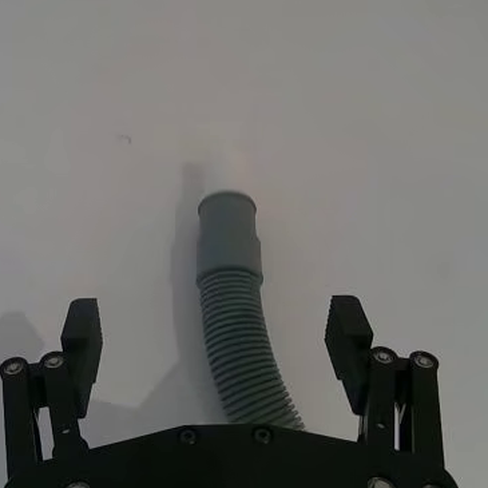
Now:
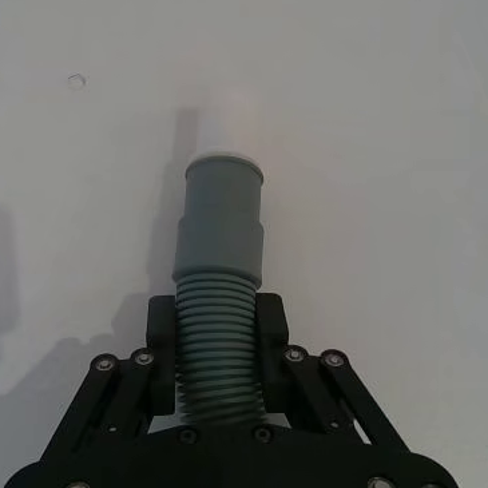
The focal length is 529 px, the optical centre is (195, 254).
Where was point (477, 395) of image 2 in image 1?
hidden
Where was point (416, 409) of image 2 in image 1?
hidden
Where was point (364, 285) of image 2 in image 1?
hidden
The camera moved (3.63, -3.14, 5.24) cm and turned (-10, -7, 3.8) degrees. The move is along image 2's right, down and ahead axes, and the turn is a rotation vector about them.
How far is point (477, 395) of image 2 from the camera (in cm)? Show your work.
Match in image 1: hidden, so can't triangulate
Estimated depth: about 17.0 cm
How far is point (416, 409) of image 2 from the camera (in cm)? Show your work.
Match in image 1: hidden, so can't triangulate
Estimated depth: about 17.0 cm
